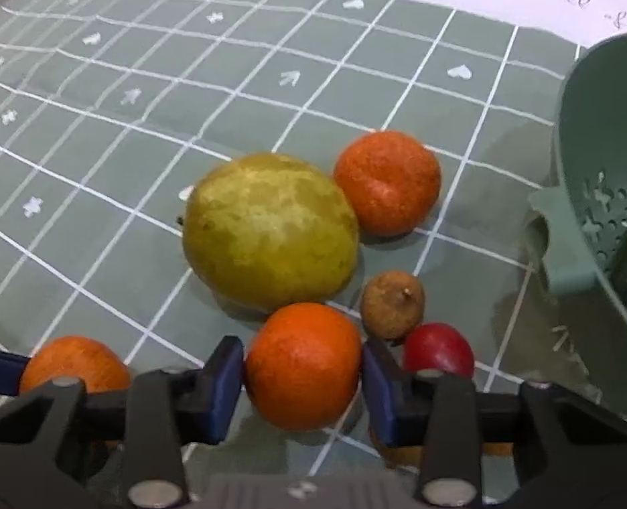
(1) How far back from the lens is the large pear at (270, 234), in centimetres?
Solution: 17.1 cm
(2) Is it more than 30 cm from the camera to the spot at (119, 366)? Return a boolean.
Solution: false
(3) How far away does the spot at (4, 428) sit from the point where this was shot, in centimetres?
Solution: 7.0 cm
